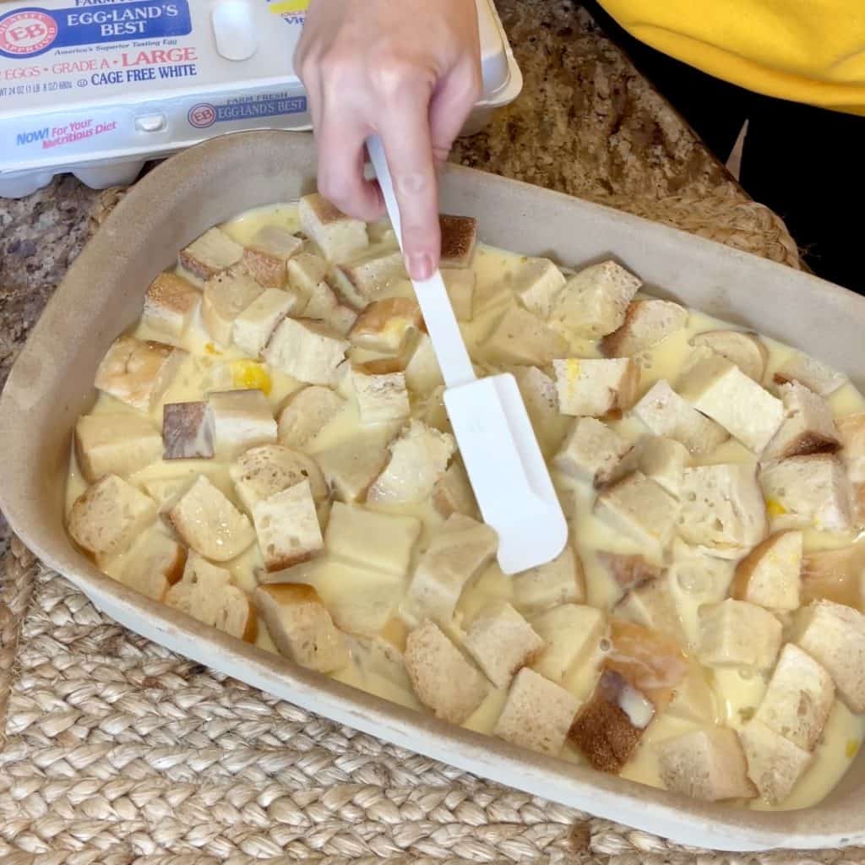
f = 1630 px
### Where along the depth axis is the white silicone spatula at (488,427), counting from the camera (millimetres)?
Depth: 736 mm.

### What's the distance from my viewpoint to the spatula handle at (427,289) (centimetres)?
75.0 cm or so.

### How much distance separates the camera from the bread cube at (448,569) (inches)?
Somewhere near 28.3 in.

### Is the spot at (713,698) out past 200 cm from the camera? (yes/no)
No.

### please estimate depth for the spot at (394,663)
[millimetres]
Somewhere near 716 mm.

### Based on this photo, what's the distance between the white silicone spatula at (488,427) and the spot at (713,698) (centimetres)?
Estimated: 15.6 cm.

